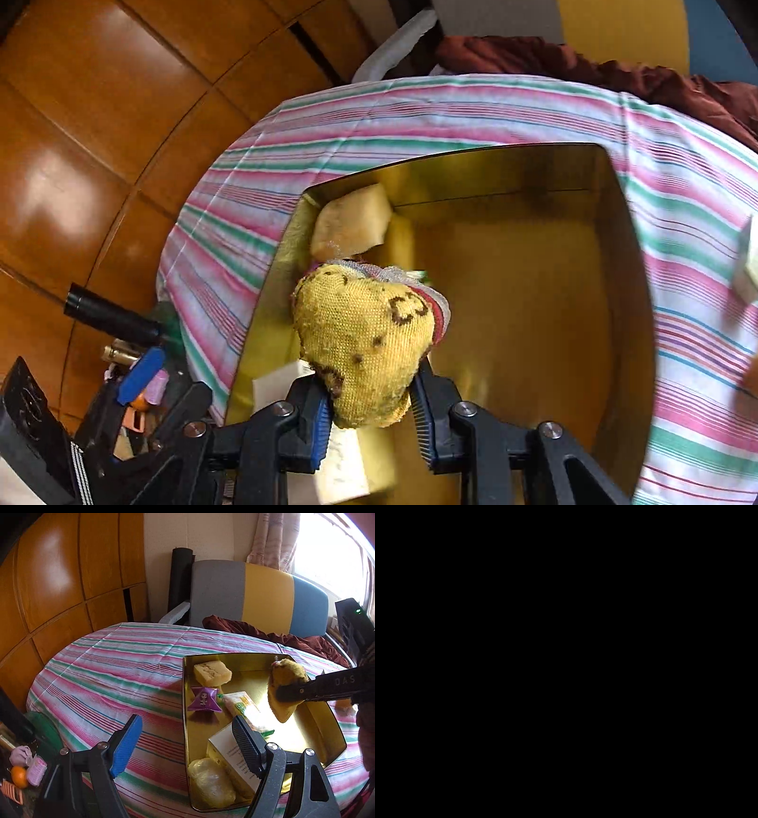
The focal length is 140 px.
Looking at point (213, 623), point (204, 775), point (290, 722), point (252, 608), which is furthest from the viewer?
point (252, 608)

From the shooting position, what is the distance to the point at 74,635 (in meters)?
0.591

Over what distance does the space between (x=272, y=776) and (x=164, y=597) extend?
1452 millimetres

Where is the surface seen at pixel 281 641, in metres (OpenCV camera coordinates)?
(0.372, -0.139, 0.465)

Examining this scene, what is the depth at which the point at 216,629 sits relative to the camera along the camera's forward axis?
1.799ft

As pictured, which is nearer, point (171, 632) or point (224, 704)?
point (224, 704)

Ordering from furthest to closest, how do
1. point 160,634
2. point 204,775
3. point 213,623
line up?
1. point 213,623
2. point 160,634
3. point 204,775

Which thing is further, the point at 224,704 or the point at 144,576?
the point at 144,576

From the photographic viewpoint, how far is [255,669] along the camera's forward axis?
0.333 meters

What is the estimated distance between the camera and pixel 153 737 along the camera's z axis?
217 millimetres

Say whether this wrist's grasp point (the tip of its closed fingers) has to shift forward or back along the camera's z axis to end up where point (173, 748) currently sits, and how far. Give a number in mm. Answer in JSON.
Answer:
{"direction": "forward", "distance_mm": 72}

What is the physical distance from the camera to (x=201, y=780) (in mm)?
132

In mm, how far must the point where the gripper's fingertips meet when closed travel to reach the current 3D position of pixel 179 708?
137

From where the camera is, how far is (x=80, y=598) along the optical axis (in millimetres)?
545

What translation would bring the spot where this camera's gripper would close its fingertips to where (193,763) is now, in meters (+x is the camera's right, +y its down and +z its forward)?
(0.009, 0.072, 0.025)

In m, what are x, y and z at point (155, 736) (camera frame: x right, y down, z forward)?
(-0.051, 0.097, 0.218)

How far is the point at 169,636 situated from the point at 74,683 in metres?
0.343

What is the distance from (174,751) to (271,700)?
0.159 m

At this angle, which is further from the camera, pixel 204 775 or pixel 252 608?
pixel 252 608

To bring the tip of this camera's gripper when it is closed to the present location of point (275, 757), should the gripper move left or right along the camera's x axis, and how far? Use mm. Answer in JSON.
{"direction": "right", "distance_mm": 49}

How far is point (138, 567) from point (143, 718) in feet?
4.257

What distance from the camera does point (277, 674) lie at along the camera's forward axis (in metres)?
0.156

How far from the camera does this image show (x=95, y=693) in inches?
11.49

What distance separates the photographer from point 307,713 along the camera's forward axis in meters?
0.223

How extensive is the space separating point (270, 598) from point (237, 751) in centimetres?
101.8

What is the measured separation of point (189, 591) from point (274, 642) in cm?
80.7

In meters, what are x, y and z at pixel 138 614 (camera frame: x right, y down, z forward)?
(-0.423, -0.550, 1.143)
